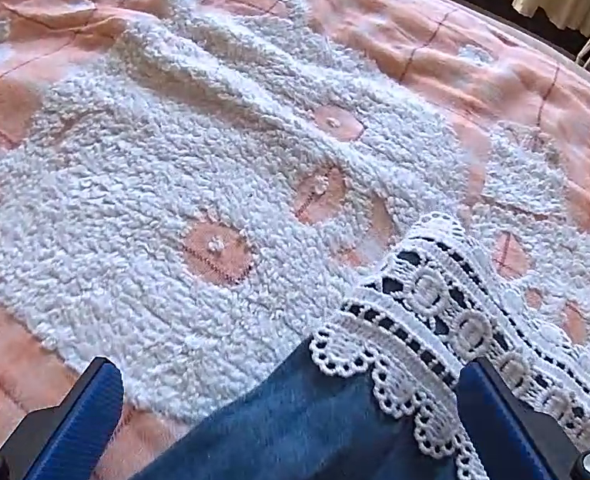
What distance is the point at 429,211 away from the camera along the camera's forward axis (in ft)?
0.616

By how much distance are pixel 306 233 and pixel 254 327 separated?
0.041 meters

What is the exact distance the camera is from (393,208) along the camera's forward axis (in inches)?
7.26

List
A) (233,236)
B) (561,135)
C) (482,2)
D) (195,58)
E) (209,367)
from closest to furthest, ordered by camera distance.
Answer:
(209,367), (233,236), (195,58), (561,135), (482,2)

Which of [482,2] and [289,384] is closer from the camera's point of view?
[289,384]

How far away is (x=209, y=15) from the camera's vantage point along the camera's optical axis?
22.4cm

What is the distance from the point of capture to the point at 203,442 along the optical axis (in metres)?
0.109

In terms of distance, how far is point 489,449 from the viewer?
0.296 feet

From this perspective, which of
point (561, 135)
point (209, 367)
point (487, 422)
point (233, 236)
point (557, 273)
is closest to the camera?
point (487, 422)

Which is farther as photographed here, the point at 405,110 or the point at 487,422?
the point at 405,110

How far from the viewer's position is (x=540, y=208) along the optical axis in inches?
7.88

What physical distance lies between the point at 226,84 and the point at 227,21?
55 mm

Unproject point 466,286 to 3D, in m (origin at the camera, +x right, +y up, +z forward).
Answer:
(0.051, -0.014, 0.135)

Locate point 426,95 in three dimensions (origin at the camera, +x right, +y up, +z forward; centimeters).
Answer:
(6.8, 7.5, 23.2)

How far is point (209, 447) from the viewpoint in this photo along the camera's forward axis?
10.8 centimetres

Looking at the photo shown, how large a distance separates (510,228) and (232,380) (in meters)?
0.134

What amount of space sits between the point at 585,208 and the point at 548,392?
0.121m

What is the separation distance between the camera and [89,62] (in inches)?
7.95

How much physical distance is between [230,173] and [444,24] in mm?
185

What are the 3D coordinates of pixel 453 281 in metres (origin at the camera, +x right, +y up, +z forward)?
(0.047, -0.012, 0.134)

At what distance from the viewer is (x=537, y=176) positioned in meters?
0.211

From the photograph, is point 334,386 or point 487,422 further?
point 334,386

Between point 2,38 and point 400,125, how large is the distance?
0.221 metres
